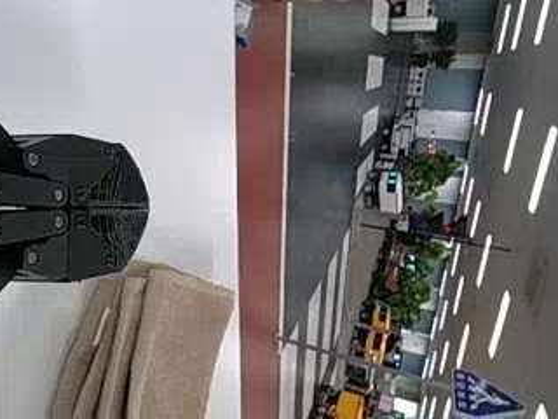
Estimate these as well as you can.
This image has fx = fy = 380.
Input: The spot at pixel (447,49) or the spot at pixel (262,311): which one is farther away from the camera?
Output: The spot at pixel (447,49) is the more distant one.
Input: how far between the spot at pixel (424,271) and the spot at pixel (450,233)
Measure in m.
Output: Around 6.43m.
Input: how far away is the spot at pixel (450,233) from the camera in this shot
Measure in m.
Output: Roughly 6.27m.
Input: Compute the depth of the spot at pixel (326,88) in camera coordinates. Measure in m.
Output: Roughly 4.06m from the viewpoint.
